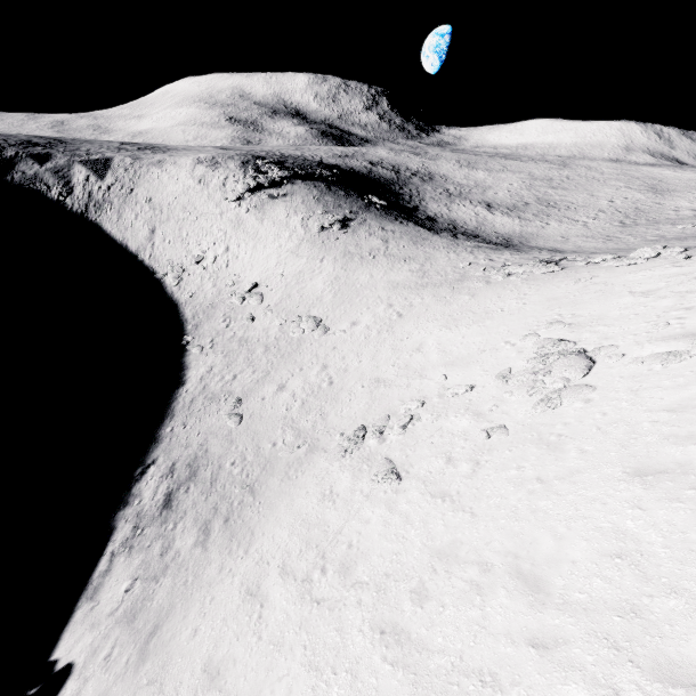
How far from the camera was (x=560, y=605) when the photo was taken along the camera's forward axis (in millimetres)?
6591

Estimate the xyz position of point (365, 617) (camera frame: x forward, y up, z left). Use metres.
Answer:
(8.69, -6.47, -0.42)

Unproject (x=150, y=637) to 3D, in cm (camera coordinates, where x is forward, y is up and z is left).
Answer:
(1077, -860, 589)

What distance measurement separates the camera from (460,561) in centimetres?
878

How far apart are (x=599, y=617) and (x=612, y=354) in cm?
939

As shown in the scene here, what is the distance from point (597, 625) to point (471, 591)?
249 cm

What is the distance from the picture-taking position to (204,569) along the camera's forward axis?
12.9 metres

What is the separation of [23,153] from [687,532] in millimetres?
68985

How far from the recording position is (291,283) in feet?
126

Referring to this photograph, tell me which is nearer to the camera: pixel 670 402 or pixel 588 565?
pixel 588 565

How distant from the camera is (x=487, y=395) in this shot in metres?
15.0

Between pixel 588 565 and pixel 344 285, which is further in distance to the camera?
pixel 344 285

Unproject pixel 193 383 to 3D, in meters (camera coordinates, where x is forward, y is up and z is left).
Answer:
(28.30, -2.77, 11.99)

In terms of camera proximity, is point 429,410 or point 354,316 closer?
point 429,410

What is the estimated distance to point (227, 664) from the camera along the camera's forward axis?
9164 mm

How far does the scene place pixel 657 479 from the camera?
25.3 ft

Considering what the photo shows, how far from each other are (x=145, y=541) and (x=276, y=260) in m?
31.5

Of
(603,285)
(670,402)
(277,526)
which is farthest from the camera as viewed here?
(603,285)

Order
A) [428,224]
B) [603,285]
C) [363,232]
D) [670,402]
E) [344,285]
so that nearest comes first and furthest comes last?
[670,402] → [603,285] → [344,285] → [363,232] → [428,224]

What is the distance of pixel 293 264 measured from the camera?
40.4 meters

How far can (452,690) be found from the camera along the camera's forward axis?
6326 millimetres

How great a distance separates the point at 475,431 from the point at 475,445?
0.80 m

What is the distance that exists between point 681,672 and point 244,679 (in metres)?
8.63
